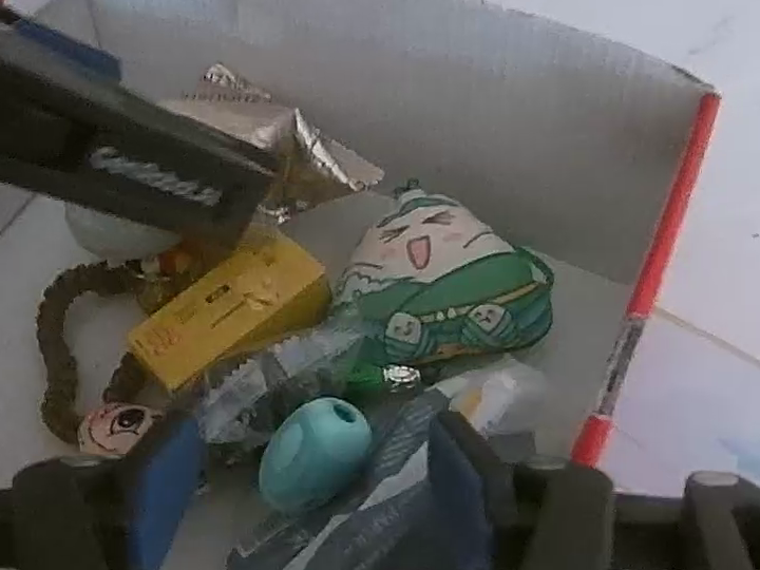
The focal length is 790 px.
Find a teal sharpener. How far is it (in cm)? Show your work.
Position in the image: (314, 455)
Edges: (265, 505), (360, 410)
Span in pixels = √((360 - 265)² + (505 - 410)²) = 134 px
Real span ≈ 4.0 cm
Distance = focal length × real span / span in pixels = 790 × 4.0 / 134 = 23.6 cm
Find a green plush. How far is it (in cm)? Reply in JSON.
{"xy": [445, 291], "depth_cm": 26.6}
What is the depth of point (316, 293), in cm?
28.3
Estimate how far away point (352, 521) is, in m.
0.196
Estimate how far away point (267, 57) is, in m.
0.322
